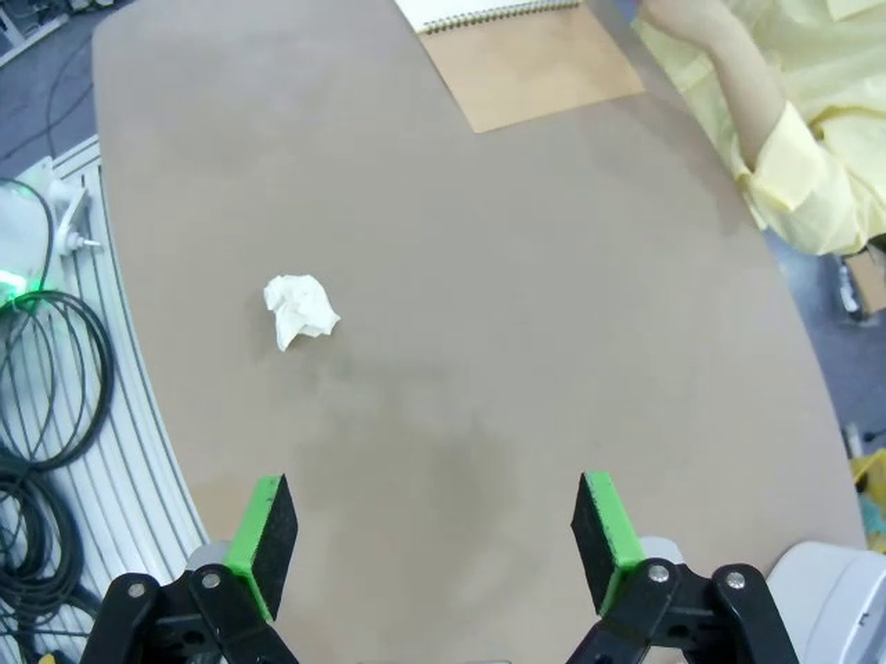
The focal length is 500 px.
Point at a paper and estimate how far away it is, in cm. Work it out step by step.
Position in the image: (299, 305)
Endpoints: (287, 275), (310, 336)
Span in the image = √((310 − 287)² + (336 − 275)²) = 65 px
True span ≈ 5.0 cm
Distance from the camera = focal length × true span / span in the image = 500 × 5.0 / 65 = 38.5 cm
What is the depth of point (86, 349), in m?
0.499
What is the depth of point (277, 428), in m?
0.374
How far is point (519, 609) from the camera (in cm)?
36.5
